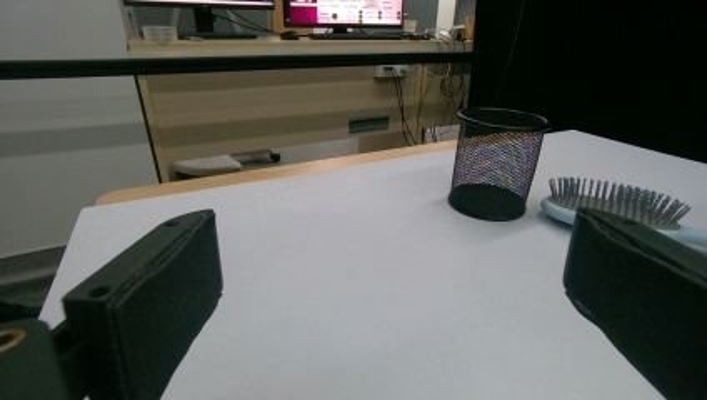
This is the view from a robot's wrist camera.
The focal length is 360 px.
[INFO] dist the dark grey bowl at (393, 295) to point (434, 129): no dark grey bowl in this image
[INFO] point (2, 205) depth: 1168 mm
